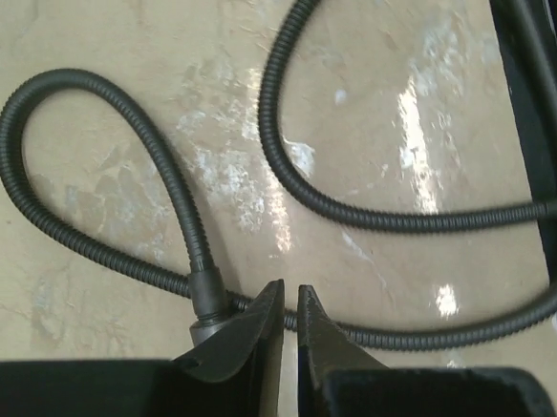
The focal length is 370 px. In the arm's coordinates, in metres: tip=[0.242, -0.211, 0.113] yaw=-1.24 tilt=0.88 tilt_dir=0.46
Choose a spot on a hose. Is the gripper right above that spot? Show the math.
Hose: pixel (269, 106)
Where the gripper would land: (320, 272)
Error right in the image ≈ -0.033 m
Error up in the image ≈ 0.111 m
Image right, in the arm's axes = (cos(yaw), sin(yaw)) = (cos(-1.24), sin(-1.24)) = (0.325, -0.946)
Image up, in the arm's axes = (-sin(yaw), cos(yaw)) = (0.946, 0.325)
Move = error right * image right + error up * image up = -0.033 * (0.325, -0.946) + 0.111 * (0.946, 0.325) = (0.094, 0.067) m
New position = tip + move = (0.242, -0.211) + (0.094, 0.067) = (0.336, -0.144) m
Distance to move = sqrt(0.094^2 + 0.067^2) = 0.115 m
Lined up (within 0.02 m)? 0.115 >= 0.02, so no
